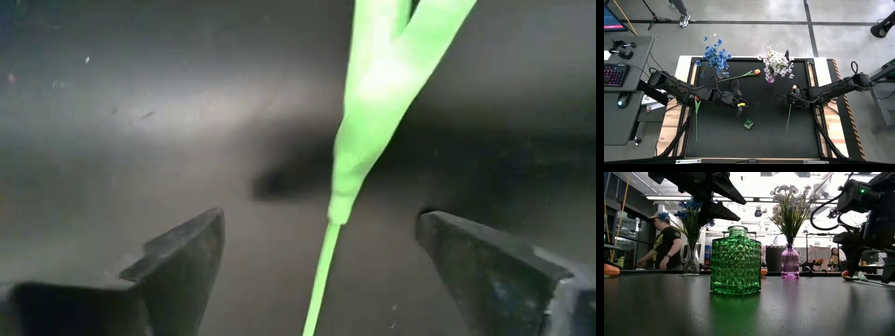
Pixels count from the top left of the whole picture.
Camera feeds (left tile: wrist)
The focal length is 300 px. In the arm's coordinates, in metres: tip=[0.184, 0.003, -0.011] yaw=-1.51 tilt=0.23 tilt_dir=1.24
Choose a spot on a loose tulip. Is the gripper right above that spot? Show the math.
Loose tulip: at (359, 177)
Spot straight below the gripper: (332, 216)
Error right in the picture ~ 0.009 m
Error up in the picture ~ 0.015 m
Picture right, in the arm's axes = (cos(yaw), sin(yaw)) = (cos(-1.51), sin(-1.51)) = (0.061, -0.998)
Picture up, in the arm's axes = (-sin(yaw), cos(yaw)) = (0.998, 0.061)
Move = error right * picture right + error up * picture up = 0.009 * (0.061, -0.998) + 0.015 * (0.998, 0.061) = (0.016, -0.008) m
Goal = tip + move = (0.184, 0.003) + (0.016, -0.008) = (0.200, -0.005) m
Length of the move = sqrt(0.016**2 + (-0.008)**2) = 0.018 m
Lined up (within 0.02 m)? 0.018 < 0.02, so yes
